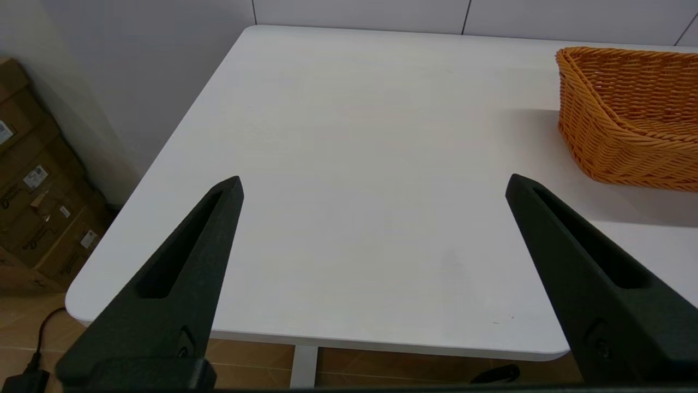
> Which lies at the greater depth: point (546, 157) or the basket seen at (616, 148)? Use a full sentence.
As for point (546, 157) and the basket seen at (616, 148), the farther away is point (546, 157).
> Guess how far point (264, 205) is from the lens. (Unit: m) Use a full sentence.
The distance from the camera to point (264, 205) is 0.370 metres.
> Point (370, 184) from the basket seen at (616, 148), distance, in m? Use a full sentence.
The segment joining point (370, 184) and the basket seen at (616, 148) has a length of 0.261 metres.
